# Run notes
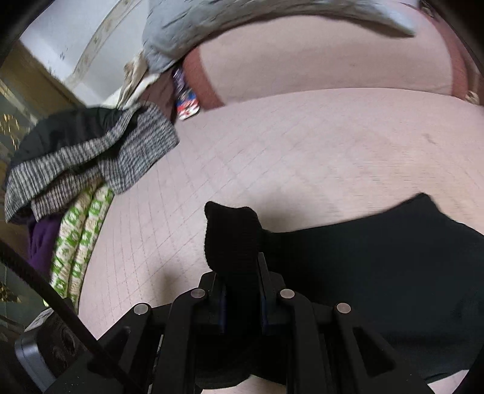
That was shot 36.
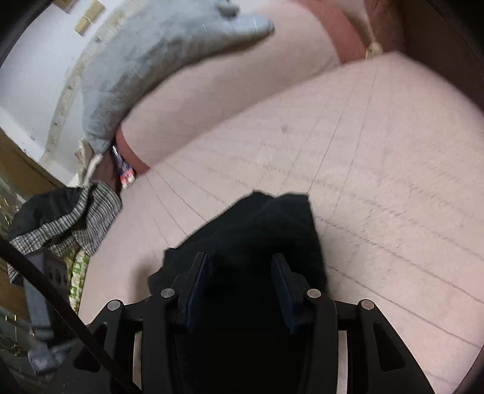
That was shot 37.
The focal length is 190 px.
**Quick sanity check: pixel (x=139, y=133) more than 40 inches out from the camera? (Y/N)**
N.

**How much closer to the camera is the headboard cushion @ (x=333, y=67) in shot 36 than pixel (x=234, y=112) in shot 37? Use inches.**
5.3 inches.

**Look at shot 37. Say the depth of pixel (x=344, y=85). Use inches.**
9.2 inches.

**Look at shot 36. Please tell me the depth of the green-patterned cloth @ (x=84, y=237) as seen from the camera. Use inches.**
14.6 inches.

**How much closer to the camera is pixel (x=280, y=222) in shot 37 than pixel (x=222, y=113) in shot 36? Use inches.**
10.3 inches.

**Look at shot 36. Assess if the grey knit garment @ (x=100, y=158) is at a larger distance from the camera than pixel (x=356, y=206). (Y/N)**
Y.

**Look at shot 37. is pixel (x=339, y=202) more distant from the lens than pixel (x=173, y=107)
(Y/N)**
N.

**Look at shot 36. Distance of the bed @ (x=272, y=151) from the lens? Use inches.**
10.9 inches.

